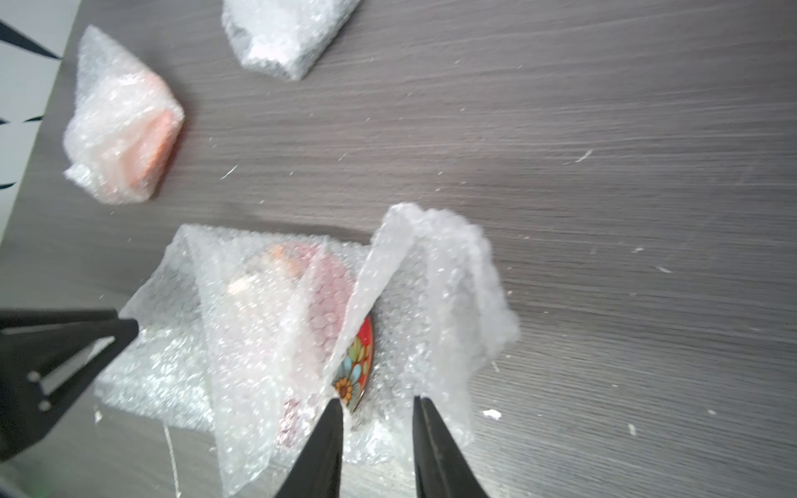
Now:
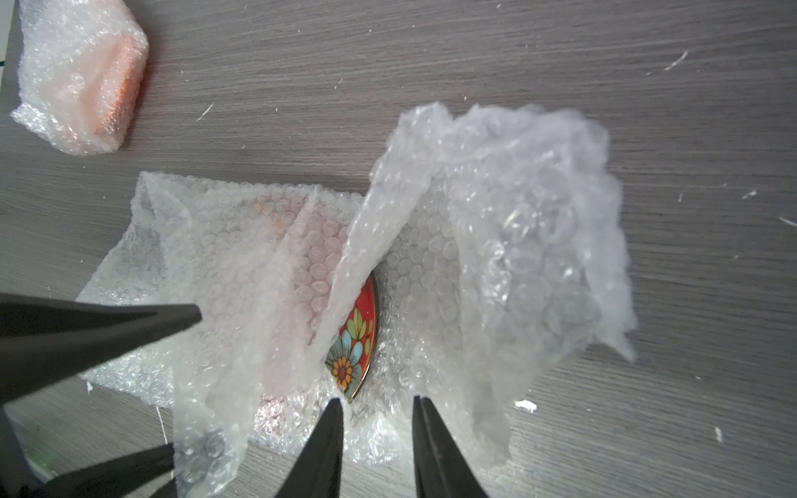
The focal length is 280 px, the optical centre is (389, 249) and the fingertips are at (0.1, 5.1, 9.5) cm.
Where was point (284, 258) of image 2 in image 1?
[301, 295]
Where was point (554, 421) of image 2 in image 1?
[514, 425]
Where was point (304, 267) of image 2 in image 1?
[317, 302]
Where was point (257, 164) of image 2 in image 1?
[273, 216]
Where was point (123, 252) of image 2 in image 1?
[151, 289]
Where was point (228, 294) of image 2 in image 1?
[254, 324]
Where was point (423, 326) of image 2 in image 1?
[411, 347]
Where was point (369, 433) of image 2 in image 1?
[368, 437]
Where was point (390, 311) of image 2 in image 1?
[384, 337]
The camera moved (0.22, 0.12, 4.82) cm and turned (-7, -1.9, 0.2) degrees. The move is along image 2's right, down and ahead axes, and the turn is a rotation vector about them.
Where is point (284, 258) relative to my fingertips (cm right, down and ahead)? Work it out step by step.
In image 1: (301, 295)
Lens distortion: small
Corrected for the turn = (301, 295) rotated by (7, 1.9, -0.2) degrees = (312, 260)
Parallax in x = 312 - 284 = 28 px
Pixels from centre = 312 - 389 = -77 px
Depth = (focal length * move right - pixels from centre * move ahead) / parallax = (280 * 0.22 - (-77) * 4.82) / 28 = (61.6 - (-371.14)) / 28 = 432.74 / 28 = 15.5 cm
Right of the camera = (x - centre x) * depth / focal length = (284 - 389) * 15.5 / 280 = -5.8 cm
Down from the camera = (y - centre y) * depth / focal length = (258 - 249) * 15.5 / 280 = 0.5 cm
From the fingertips = (right, down, depth) - fingertips = (-5.8, 0.5, 15.5) - (0.1, 5.1, 9.5) = (-5.9, -4.6, 6.0) cm
Would closing now pinch that exact spot? no
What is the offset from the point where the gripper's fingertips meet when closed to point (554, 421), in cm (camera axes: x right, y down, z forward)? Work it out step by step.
In image 1: (514, 425)
Lens distortion: small
Corrected for the turn = (514, 425) rotated by (7, 1.9, -0.2) degrees = (517, 382)
Parallax in y = 382 - 421 = -39 px
Pixels from centre = 382 - 249 = 133 px
Depth = (focal length * move down - pixels from centre * move ahead) / parallax = (280 * 0.12 - 133 * 4.82) / (-39) = (33.6 - 641.06) / (-39) = -607.46 / (-39) = 15.6 cm
Right of the camera ~ 9.3 cm
Down from the camera ~ 8.9 cm
From the fingertips = (right, down, depth) - fingertips = (9.3, 8.9, 15.6) - (0.1, 5.1, 9.5) = (9.2, 3.8, 6.1) cm
Would closing now pinch that exact spot? no
